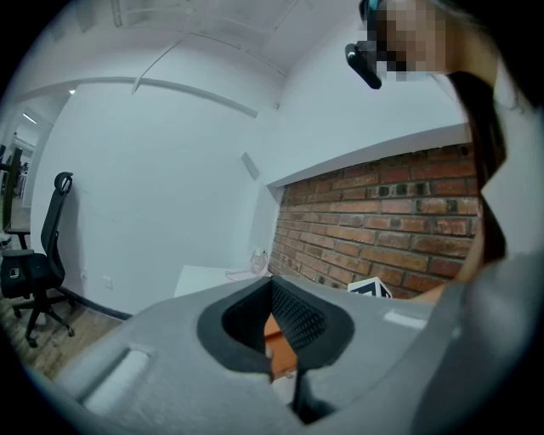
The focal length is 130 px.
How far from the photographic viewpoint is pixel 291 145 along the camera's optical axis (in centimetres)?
76.1

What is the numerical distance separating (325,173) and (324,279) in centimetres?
55.4

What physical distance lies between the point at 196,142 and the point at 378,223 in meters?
1.25

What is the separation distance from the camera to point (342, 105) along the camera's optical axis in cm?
43.3

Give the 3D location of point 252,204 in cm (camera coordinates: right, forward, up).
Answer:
(-15.8, 100.5, 9.6)

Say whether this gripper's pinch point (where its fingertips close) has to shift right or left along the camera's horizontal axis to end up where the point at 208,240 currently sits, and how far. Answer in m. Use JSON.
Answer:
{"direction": "left", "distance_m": 0.491}

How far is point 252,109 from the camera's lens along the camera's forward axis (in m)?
1.02

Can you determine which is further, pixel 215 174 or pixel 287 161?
pixel 215 174

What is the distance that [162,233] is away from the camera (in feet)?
2.48

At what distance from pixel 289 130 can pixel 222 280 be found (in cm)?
108.6

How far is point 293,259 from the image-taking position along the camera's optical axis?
2.479ft

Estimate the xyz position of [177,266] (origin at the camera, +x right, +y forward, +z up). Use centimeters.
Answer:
(-70.7, 79.6, -37.4)

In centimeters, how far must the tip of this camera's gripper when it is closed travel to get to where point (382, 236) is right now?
46.1

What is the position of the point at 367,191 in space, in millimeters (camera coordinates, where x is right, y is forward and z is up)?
(390, 449, 102)

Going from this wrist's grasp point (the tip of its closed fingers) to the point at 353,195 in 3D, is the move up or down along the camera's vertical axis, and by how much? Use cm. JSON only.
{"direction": "up", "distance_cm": 14.4}

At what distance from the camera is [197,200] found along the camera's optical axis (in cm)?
87.6

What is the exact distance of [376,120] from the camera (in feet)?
0.97

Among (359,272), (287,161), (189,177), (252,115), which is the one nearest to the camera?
(359,272)

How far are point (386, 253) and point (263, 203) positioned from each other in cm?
82.3

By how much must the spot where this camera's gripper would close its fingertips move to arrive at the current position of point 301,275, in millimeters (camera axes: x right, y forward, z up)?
(155, 557, -278)

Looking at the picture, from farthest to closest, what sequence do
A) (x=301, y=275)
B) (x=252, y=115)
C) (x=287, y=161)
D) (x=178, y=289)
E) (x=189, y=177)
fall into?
(x=252, y=115) → (x=189, y=177) → (x=287, y=161) → (x=301, y=275) → (x=178, y=289)

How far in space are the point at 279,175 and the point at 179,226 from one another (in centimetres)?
79.6

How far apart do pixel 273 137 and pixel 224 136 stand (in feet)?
1.38

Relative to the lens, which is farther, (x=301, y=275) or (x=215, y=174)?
(x=215, y=174)

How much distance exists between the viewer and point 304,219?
755 mm

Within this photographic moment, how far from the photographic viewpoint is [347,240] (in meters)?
0.49

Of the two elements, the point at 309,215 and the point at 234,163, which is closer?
the point at 309,215
